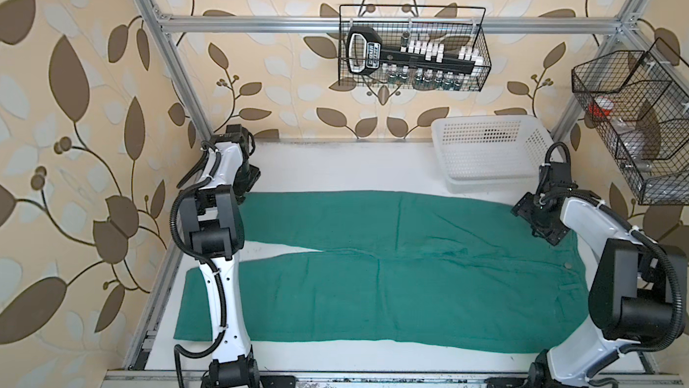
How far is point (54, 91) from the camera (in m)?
0.644
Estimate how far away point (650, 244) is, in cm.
50.6
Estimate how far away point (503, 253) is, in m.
0.955
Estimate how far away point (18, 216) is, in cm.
57.7
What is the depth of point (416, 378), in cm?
78.9
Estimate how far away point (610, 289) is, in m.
0.485
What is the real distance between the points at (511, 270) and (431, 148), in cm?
40.3
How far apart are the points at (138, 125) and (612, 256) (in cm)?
102.2
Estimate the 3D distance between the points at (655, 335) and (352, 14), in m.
0.873
